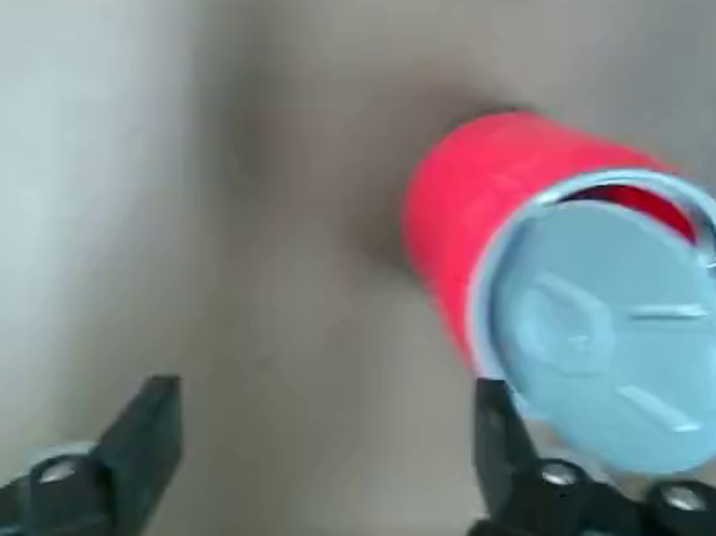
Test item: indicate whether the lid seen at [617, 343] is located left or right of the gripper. Right
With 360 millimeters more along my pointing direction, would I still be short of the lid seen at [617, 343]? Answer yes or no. No
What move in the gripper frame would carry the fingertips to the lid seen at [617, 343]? Right by 151 millimeters / down by 60 millimeters / forward by 200 millimeters
